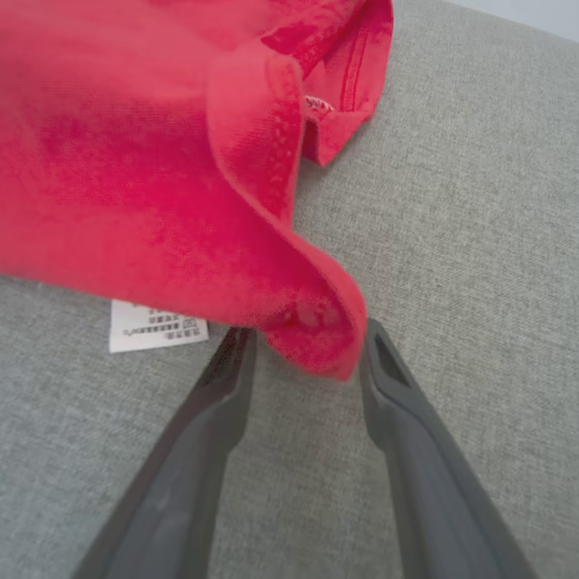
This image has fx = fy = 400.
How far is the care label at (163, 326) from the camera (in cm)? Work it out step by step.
Actual size: about 2.6 cm
Opposite edges: (109, 326), (207, 326)
Size in the image = 207 - 109 = 98 px
Distance from the camera = focal length * actual size / size in the image = 400 * 2.6 / 98 = 10.6 cm
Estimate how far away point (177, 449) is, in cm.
6.9
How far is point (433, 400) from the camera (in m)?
0.11
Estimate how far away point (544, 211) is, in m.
0.14
